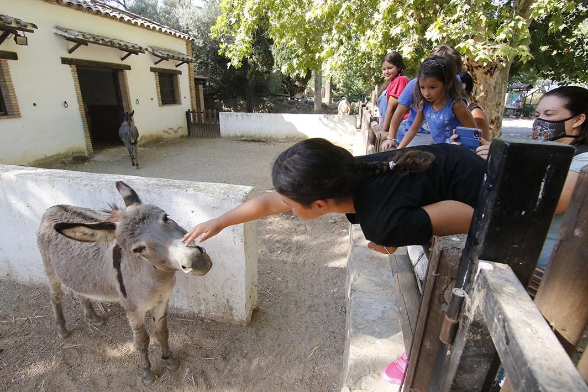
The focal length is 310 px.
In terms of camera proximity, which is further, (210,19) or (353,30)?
(210,19)

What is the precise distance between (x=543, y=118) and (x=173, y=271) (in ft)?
8.15

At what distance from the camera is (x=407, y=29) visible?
518 cm

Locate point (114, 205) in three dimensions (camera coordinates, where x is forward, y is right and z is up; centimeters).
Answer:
(241, -138, -7)

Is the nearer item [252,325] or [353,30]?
[252,325]

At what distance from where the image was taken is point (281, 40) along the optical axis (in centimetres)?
847

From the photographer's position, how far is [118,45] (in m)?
9.59

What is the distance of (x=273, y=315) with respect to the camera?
10.1ft

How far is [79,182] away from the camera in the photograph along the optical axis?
2.73m

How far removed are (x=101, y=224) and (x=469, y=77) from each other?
360 centimetres

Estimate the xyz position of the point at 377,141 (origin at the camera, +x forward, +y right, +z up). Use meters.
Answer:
(4.61, 1.22, 0.79)

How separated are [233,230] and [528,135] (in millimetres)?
16957

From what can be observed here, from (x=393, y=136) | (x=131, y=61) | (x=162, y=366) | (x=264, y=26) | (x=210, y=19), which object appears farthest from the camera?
(x=210, y=19)

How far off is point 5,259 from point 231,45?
735 centimetres

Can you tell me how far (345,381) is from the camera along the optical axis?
200cm

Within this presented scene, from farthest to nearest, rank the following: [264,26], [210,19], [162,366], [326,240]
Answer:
[210,19]
[264,26]
[326,240]
[162,366]

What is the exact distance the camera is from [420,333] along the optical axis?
1316 mm

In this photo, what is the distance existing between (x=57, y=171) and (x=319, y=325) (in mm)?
2845

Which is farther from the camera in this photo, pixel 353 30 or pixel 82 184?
pixel 353 30

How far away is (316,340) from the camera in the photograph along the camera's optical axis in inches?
111

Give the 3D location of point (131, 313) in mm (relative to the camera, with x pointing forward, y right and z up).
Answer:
(2324, -1202, -865)

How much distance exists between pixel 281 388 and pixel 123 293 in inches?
54.6

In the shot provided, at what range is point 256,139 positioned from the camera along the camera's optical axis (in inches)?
502
